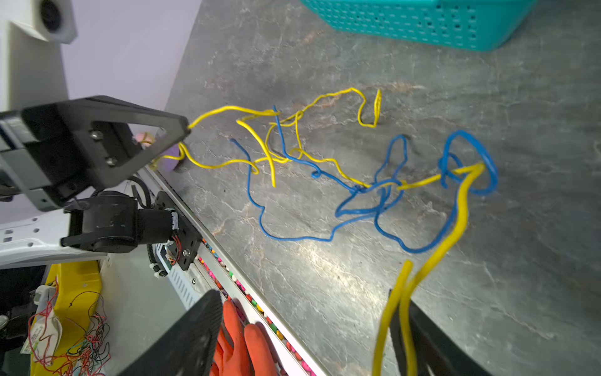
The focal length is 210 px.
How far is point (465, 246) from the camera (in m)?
0.18
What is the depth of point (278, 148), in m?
0.32
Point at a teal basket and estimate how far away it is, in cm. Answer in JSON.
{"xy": [474, 25], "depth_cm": 15.5}
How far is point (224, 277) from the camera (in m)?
0.34
